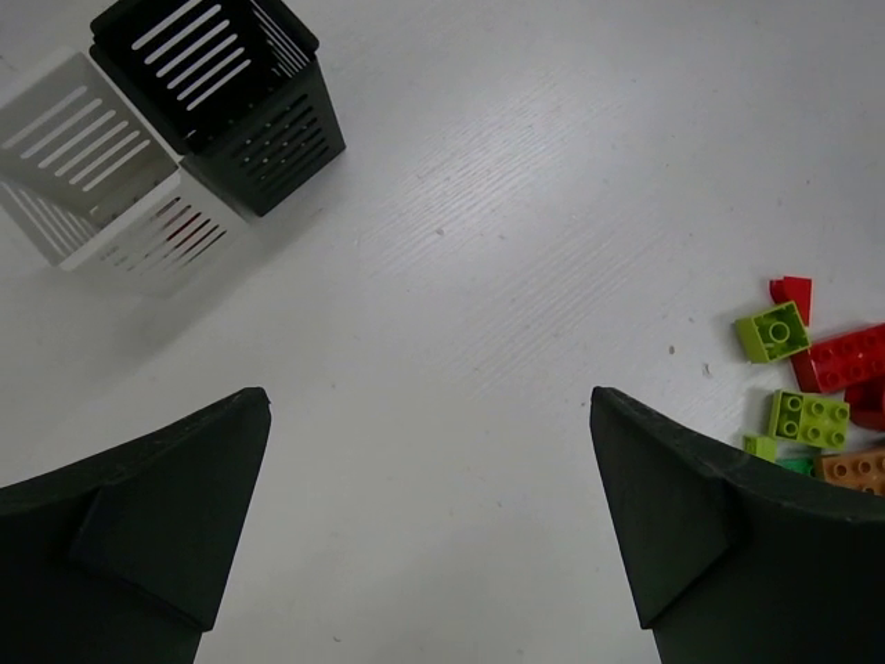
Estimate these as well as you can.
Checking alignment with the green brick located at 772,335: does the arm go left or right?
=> right
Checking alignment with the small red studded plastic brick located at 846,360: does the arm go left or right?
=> right
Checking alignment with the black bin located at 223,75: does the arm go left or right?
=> left
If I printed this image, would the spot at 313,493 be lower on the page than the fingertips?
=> yes
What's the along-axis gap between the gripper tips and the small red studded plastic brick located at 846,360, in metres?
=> 0.125 m
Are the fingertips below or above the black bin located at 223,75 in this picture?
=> below
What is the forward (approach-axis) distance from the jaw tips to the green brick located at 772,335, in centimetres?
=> 14.3 cm
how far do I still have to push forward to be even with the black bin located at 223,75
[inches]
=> 10.0 in
